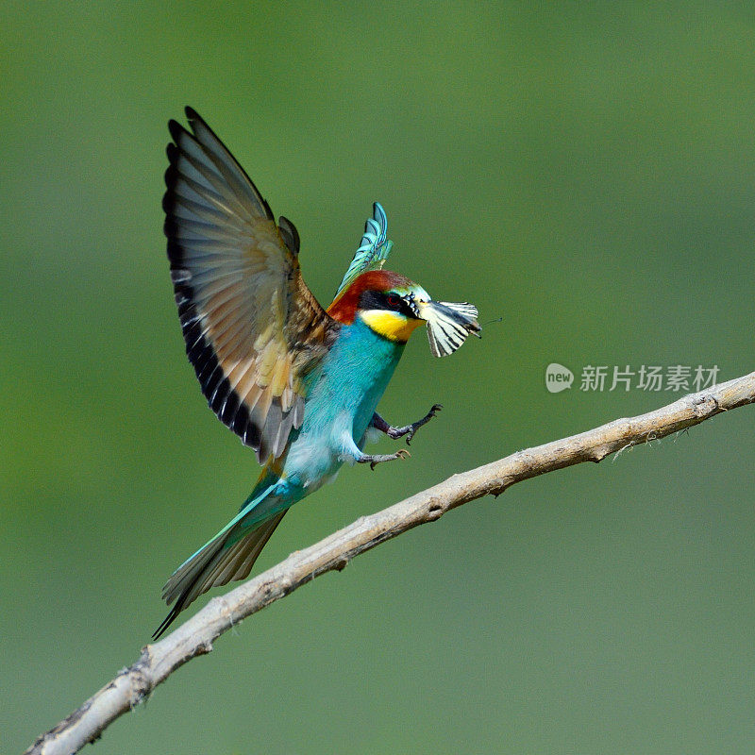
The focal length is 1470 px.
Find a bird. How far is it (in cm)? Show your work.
Position in the image: (281, 345)
Edge pixels: (191, 108), (247, 576)
Apparent span = sqrt((247 - 191)^2 + (576 - 108)^2) = 471 px
Actual span ≈ 26.0 cm
Distance from the camera = focal length * actual span / apparent span = 1470 * 26.0 / 471 = 81.1 cm
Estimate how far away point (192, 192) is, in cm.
75.7
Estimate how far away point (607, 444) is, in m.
0.755
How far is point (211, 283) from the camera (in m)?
0.778
